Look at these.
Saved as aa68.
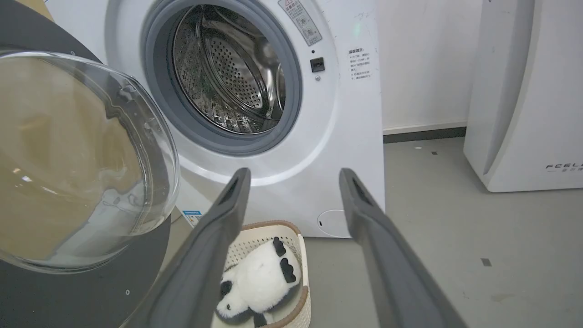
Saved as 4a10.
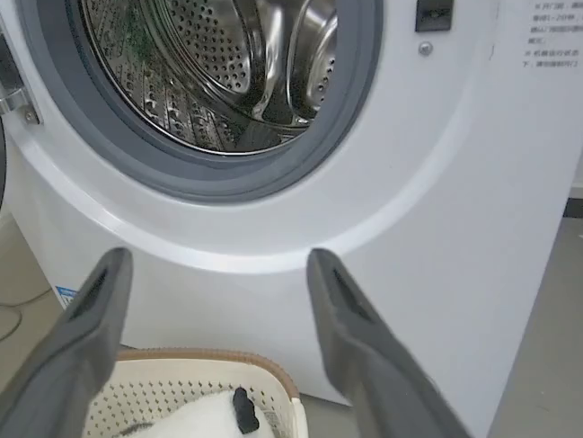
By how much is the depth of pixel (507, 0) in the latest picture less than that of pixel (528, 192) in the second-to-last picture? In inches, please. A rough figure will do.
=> 13 inches
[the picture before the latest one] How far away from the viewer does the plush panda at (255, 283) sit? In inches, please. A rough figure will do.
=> 19 inches
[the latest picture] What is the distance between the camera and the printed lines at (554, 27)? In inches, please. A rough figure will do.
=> 11 inches
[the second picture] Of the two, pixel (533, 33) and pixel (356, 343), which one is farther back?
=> Pixel (533, 33)
